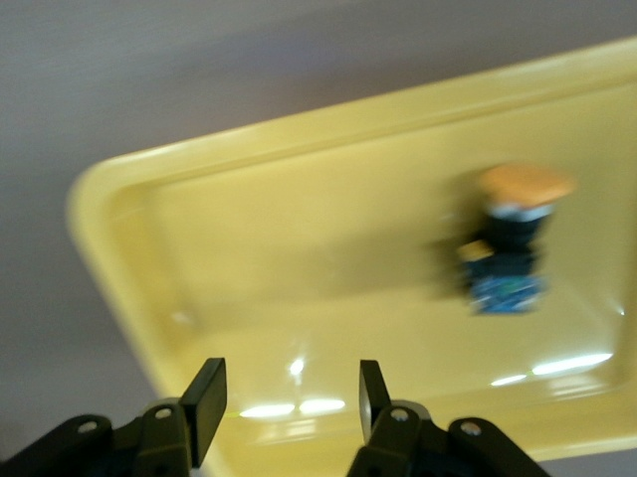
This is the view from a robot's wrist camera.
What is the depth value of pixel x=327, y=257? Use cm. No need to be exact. That's 23 cm.
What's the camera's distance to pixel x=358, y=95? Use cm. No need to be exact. Looks like 20 cm.
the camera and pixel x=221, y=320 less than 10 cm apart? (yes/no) no
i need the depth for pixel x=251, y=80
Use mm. Maybe 193 mm.
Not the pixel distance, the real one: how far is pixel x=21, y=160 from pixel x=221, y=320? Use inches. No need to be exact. ~6 in
